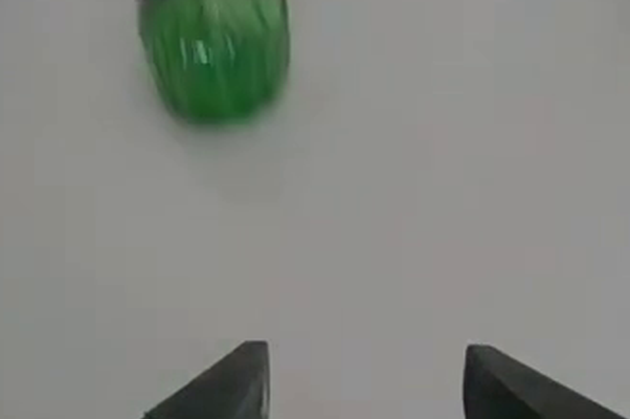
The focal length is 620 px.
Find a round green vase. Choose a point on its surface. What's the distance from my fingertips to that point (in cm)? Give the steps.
Where the fingertips would meet: at (373, 363), depth ≈ 10.9 cm
Round green vase: at (215, 6), depth ≈ 25.2 cm
Forward = object depth − fingertip depth = 25.2 − 10.9 = 14.3 cm
Right of the fingertips ≈ -5.1 cm
Down from the fingertips ≈ -12.2 cm
Total distance = √(forward² + right² + down²) = √(14.3² + (-5.1)² + (-12.2)²) = 19.5 cm
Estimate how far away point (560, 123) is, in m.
0.300
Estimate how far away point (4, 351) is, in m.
0.250
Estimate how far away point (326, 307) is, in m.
0.261
